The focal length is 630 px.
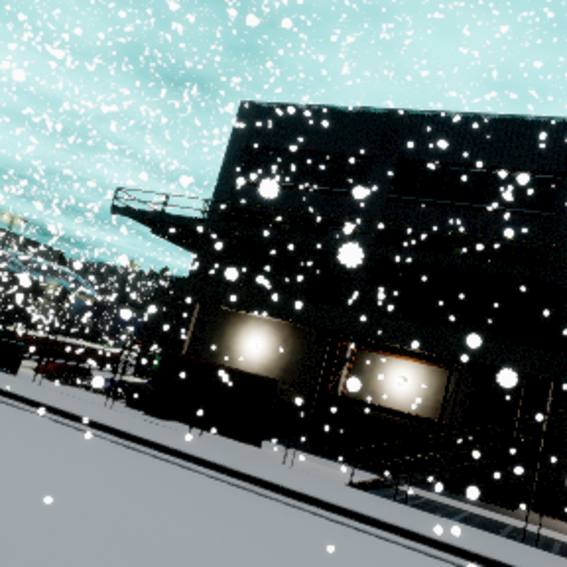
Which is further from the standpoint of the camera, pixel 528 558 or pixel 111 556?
pixel 528 558

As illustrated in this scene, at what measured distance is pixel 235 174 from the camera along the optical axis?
3099 centimetres

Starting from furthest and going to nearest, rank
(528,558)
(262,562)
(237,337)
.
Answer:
(237,337) → (528,558) → (262,562)

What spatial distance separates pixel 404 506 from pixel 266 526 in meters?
5.29

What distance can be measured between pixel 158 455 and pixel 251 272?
14.9 m

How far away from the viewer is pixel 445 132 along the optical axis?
26.8 m

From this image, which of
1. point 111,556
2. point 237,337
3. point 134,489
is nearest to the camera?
point 111,556

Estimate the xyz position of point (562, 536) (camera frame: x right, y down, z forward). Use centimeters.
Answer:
(812, 726, 1805)

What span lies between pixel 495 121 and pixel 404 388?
11.9m

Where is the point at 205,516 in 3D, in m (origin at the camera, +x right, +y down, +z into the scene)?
(-1.27, 3.95, 11.13)

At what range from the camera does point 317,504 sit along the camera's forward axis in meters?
13.8

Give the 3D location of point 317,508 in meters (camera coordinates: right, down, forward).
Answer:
(0.81, 4.77, 13.72)

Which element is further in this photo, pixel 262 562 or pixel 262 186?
pixel 262 562

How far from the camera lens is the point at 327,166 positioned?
29.1 meters

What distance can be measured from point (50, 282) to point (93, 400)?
58553mm

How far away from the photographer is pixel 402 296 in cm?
2594

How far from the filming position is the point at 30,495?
9.96 metres

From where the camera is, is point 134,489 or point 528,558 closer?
point 134,489

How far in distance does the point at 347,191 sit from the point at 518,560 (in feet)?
60.8

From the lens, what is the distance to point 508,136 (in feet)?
83.5

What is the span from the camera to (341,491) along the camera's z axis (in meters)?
15.5

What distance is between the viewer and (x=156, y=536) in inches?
369

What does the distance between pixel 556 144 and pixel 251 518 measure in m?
19.9
